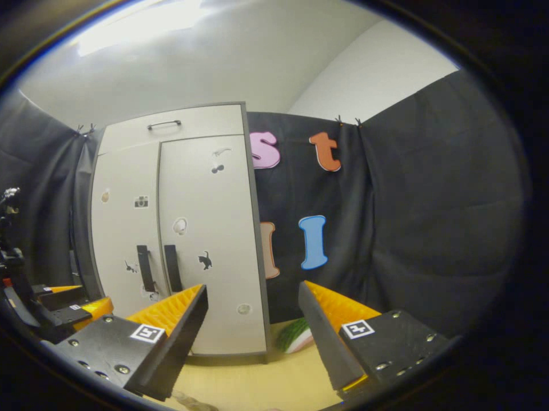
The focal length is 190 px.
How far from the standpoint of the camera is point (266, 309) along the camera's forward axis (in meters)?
0.430

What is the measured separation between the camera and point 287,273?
0.856 m

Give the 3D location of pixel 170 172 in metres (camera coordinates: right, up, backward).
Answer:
(-0.276, 0.104, -0.429)

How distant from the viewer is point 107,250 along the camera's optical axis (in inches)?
13.68

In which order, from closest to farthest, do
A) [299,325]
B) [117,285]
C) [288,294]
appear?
[117,285] → [299,325] → [288,294]

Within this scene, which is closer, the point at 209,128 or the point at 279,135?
the point at 209,128

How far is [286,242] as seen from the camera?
873mm

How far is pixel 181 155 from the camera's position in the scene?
1.461 feet

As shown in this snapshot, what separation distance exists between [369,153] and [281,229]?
82.5 cm

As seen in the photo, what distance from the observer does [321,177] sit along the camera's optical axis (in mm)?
967

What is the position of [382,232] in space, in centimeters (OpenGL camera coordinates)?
(65.5, -17.3, -96.0)

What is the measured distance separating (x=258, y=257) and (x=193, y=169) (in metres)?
0.315

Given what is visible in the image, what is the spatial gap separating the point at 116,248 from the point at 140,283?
0.437ft

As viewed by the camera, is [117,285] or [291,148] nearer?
[117,285]

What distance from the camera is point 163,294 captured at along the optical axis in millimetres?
370

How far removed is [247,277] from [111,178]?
51.7 centimetres

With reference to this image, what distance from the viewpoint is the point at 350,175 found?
102.1 centimetres

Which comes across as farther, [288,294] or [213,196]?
[288,294]

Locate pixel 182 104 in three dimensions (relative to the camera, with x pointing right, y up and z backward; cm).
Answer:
(-110.0, 148.1, -176.9)

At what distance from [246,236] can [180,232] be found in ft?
0.548

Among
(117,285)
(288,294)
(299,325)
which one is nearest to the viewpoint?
(117,285)

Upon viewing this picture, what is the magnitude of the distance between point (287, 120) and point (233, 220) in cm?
85.2

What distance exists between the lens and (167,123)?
1.496ft
